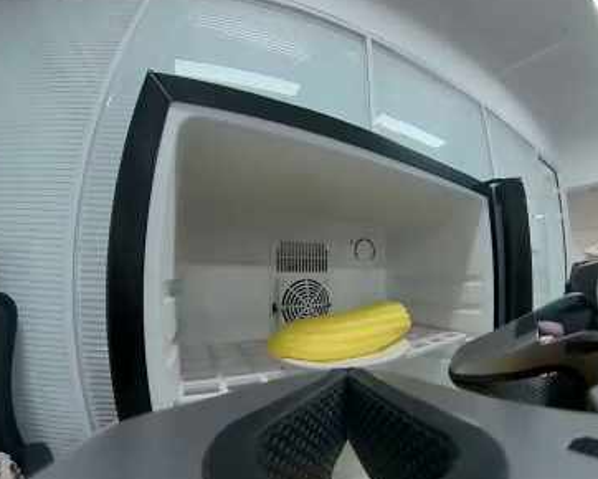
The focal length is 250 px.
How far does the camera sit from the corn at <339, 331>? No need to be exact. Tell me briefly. In camera coordinates, the corn at <339, 331> has a depth of 224 mm.
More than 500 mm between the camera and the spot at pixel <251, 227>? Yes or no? No.
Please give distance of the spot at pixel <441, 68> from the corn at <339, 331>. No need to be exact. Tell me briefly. The distance separating the spot at pixel <441, 68> and the corn at <339, 331> is roughly 1973 mm.
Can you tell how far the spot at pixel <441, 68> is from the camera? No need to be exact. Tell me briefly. The spot at pixel <441, 68> appears at a camera distance of 1372 mm.
